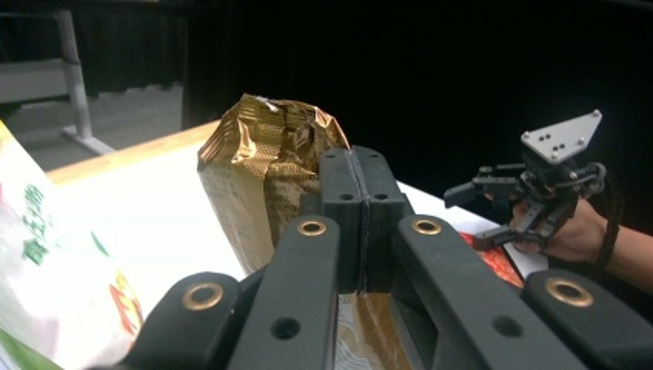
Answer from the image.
The surface at <445, 307> has a depth from the camera of 5.6 cm.
In this image, the depth of the crumpled packet near <262, 168> is roughly 12.4 cm.
The camera's distance to the surface at <73, 136> is greater than its distance to the surface at <187, 253> by 126.4 cm.
